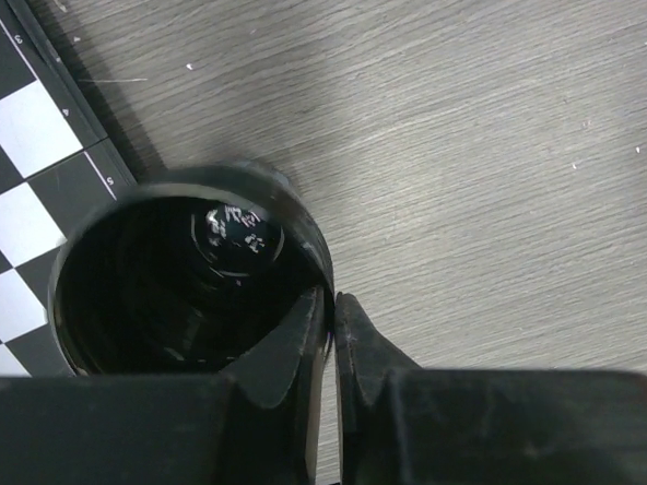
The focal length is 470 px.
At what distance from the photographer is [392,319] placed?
0.939 feet

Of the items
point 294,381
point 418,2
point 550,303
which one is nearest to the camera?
point 294,381

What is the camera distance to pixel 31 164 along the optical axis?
0.770 feet

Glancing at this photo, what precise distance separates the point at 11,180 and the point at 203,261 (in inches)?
4.49

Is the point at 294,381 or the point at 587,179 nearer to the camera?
the point at 294,381

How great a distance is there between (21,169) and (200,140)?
8.8 centimetres

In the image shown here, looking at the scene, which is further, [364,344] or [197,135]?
[197,135]

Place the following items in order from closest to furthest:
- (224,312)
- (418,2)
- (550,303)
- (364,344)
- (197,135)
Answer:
1. (364,344)
2. (224,312)
3. (418,2)
4. (197,135)
5. (550,303)

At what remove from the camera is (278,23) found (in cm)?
23.0

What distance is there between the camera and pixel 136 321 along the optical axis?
0.590 feet

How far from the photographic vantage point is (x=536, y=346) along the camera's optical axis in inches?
11.49

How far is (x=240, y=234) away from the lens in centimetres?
21.0

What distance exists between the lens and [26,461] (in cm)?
3.1

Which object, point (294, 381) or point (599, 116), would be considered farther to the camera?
point (599, 116)

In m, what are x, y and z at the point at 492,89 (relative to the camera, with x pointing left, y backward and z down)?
(-0.087, -0.239, -0.079)

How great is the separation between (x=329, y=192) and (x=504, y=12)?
0.125 metres

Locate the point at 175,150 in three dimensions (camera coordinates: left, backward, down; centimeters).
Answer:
(7.9, -25.2, -4.9)

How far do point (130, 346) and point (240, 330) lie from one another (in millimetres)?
42

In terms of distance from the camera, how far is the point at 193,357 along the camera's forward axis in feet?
0.598

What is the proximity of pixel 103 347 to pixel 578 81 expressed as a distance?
0.250 m

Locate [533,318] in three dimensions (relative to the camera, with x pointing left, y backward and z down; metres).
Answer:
(-0.129, -0.285, 0.046)

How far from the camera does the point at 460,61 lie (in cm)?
23.5

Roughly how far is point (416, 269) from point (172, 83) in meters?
0.166
